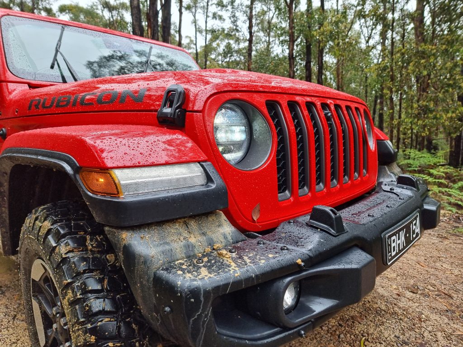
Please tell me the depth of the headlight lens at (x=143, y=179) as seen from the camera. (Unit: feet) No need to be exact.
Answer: 4 feet
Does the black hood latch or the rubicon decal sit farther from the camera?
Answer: The rubicon decal
